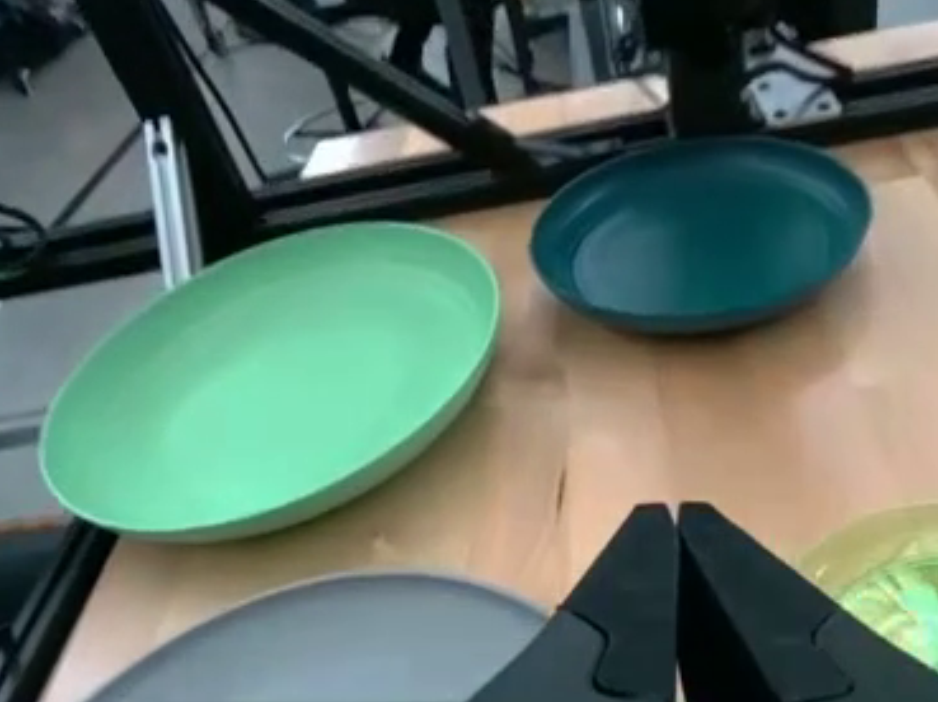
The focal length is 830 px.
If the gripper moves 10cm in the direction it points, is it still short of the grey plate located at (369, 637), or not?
Yes.

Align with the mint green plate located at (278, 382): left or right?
Left, no doubt.

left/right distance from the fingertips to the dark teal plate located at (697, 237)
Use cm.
For the dark teal plate located at (697, 237): 5.2cm right.

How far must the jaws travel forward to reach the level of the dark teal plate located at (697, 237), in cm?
41.7cm forward.

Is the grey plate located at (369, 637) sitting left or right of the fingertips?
Left, I think.

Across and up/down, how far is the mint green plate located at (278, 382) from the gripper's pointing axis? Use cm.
To line the gripper up with the mint green plate located at (278, 382) in its own frame, it should move 19.5cm left and 9.3cm down.

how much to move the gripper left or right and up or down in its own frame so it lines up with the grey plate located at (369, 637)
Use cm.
The sideways and vertical offset from the gripper's axis to the grey plate located at (369, 637) is 9.9cm left and 13.8cm down.

